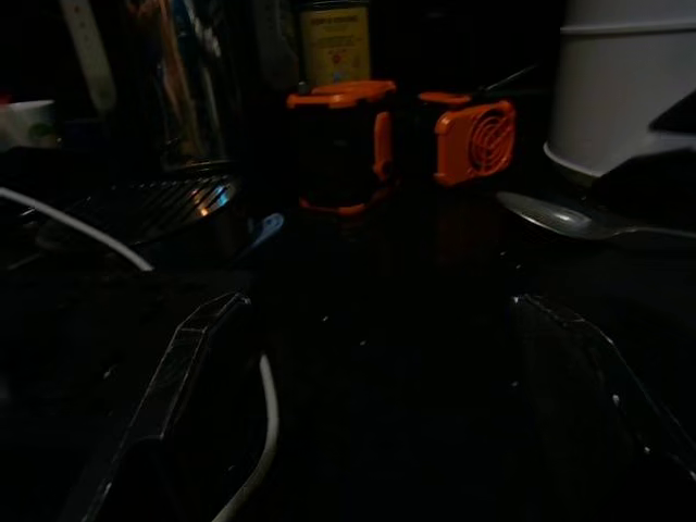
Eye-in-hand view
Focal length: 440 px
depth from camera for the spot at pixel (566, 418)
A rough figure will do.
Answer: 8 cm
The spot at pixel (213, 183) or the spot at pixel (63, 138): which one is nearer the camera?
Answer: the spot at pixel (213, 183)
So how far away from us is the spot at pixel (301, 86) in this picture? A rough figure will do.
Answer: 32 cm
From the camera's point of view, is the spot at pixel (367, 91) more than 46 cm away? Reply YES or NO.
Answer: NO
